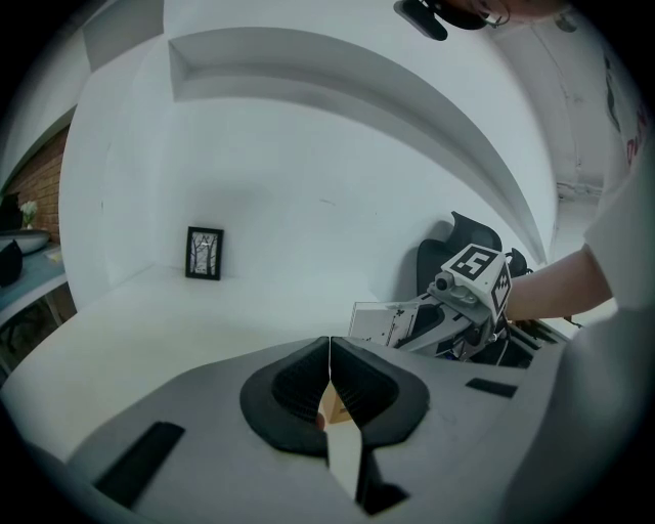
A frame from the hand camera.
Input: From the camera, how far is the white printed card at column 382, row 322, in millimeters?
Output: 151 millimeters.
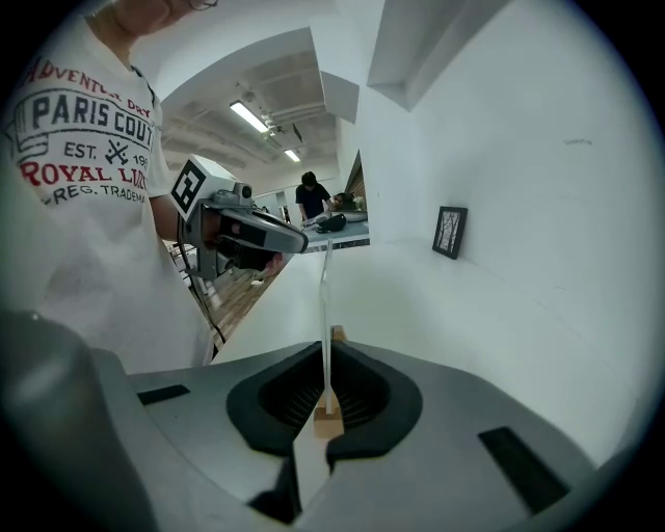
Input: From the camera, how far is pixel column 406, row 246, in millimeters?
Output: 575 millimeters.
